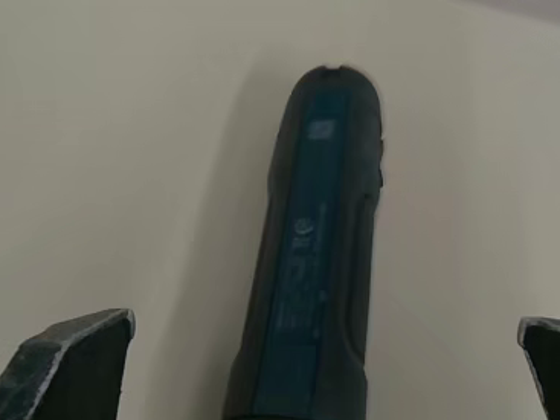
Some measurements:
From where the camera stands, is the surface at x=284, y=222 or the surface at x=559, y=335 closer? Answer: The surface at x=559, y=335.
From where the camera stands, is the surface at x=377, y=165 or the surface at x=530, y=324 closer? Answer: The surface at x=530, y=324.
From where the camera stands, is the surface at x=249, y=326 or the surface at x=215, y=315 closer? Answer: The surface at x=249, y=326.
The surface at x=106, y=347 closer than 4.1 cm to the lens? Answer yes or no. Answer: No.
